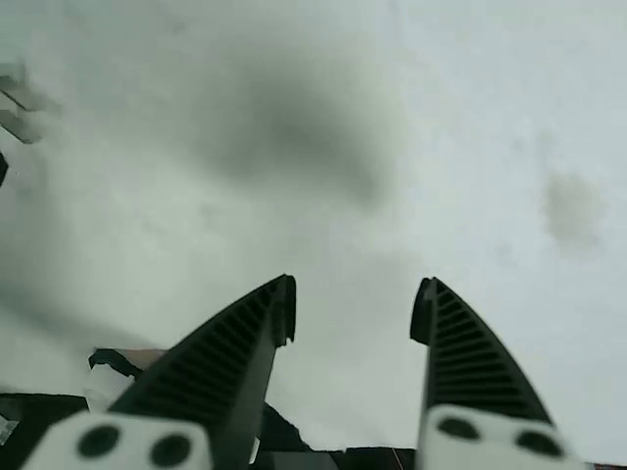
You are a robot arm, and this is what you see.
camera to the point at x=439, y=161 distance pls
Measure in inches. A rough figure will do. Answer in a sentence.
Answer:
In camera coordinates, the point at x=439, y=161 has a depth of 5 inches.
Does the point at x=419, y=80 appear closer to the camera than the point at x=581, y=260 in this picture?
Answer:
Yes
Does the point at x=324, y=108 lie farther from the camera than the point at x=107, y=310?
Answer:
No
